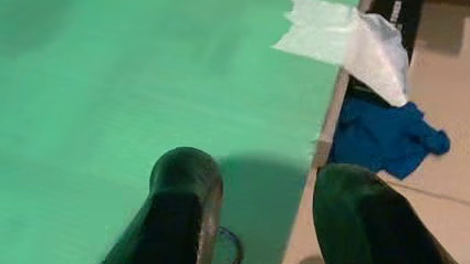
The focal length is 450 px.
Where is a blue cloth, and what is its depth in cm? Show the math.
Location: (377, 137)
Opposite edges: (339, 123), (446, 151)
Apparent span = sqrt((446 - 339)**2 + (151 - 123)**2) = 111 px
Actual span ~ 22.4 cm
Depth = focal length * actual span / apparent span = 450 * 22.4 / 111 = 90.8 cm
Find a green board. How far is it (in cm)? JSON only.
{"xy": [77, 25], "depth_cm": 25.4}
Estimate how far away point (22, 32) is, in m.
0.254
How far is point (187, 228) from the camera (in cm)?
7.0
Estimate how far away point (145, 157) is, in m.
0.201
